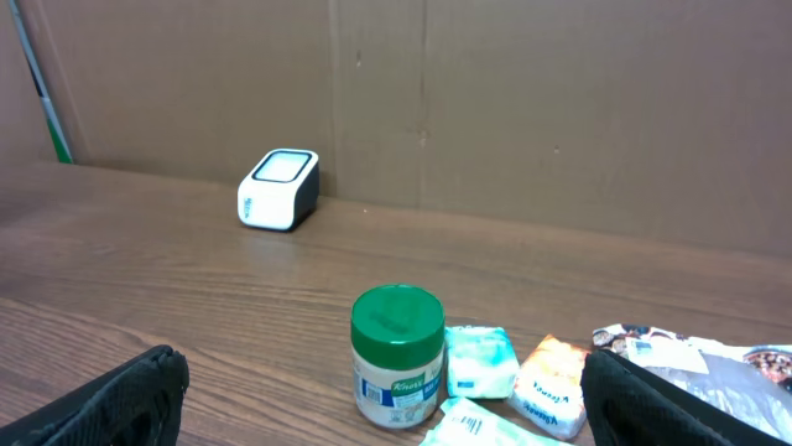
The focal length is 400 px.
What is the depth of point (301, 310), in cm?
41.3
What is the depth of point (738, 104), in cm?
46.9
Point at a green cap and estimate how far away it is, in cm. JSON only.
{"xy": [397, 311], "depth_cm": 27.5}
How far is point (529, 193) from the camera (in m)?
0.591
